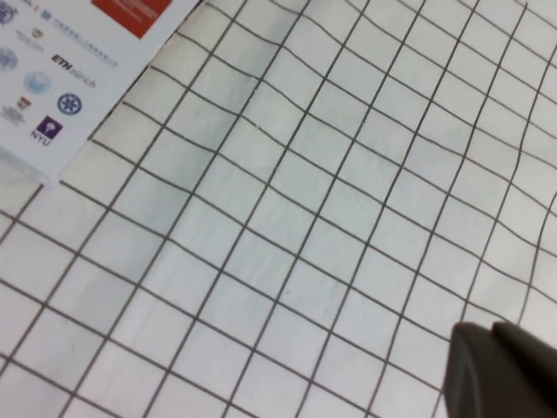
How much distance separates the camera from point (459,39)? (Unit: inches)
Roughly 20.2 in
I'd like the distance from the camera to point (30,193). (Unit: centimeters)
Roughly 37.8 cm
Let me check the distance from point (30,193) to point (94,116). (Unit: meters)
Roughly 0.072 m
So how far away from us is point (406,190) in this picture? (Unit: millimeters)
Roughly 458 mm
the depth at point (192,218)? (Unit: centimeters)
Roughly 40.3 cm
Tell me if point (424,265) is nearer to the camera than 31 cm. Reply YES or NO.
NO
